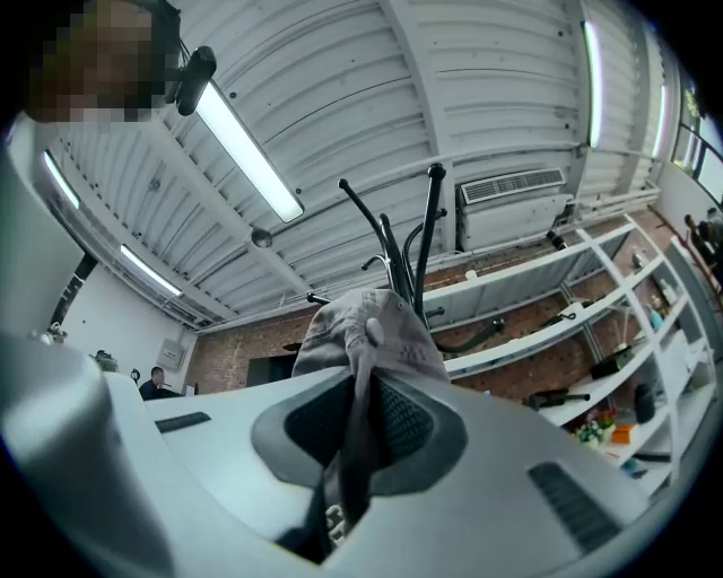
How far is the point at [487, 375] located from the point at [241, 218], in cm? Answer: Approximately 278.3 centimetres.
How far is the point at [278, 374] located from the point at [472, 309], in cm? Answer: Approximately 176.0 centimetres.
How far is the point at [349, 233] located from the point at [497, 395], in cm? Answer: Approximately 209.2 centimetres.
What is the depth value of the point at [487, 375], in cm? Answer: The camera is 109.2 centimetres from the point at [487, 375].
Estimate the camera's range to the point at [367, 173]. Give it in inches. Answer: Roughly 53.8 inches.
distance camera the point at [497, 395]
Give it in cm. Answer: 97.9 centimetres or so.
